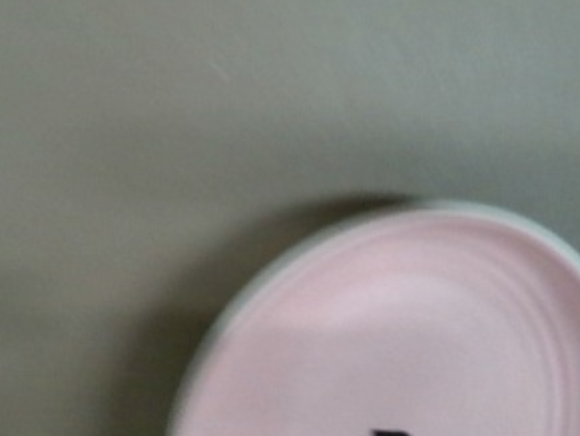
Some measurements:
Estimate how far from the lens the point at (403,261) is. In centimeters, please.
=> 29.6 cm.
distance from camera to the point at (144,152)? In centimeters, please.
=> 28.0 cm.
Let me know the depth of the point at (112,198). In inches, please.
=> 11.0 in.
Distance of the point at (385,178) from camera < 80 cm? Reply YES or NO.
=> YES.
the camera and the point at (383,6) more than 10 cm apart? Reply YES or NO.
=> YES.
